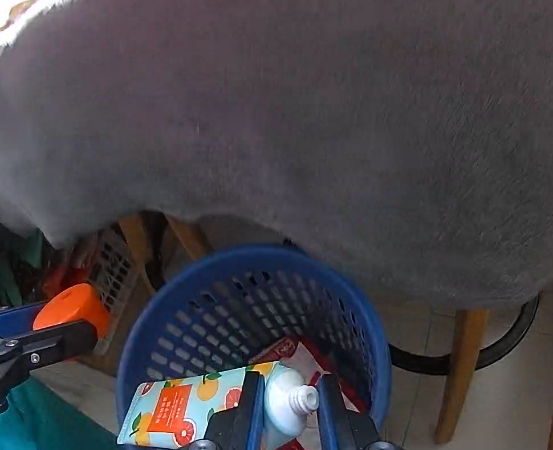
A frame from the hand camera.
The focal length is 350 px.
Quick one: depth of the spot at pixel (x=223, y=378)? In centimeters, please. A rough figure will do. Estimated at 13 centimeters.
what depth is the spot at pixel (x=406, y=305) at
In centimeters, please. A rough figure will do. Looks like 63 centimeters.
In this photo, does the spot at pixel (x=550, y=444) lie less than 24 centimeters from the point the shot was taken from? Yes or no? No
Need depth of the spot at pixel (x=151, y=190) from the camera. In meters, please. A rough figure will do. That's 0.28 meters.
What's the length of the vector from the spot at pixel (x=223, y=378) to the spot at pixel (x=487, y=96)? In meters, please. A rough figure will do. Estimated: 0.15 meters.
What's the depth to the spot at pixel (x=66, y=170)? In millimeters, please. It's about 276 millimeters away.
